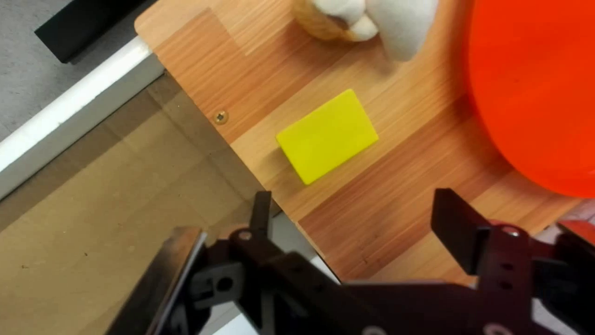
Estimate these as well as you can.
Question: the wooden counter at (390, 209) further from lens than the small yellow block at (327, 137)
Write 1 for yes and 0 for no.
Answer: 1

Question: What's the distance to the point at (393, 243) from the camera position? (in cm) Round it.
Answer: 20cm.

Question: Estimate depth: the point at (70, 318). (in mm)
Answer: 287mm.

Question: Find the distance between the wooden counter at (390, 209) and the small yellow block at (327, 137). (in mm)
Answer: 73mm.

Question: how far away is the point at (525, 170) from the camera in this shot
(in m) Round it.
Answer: 0.19m.

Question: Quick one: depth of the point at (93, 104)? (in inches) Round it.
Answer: 8in.

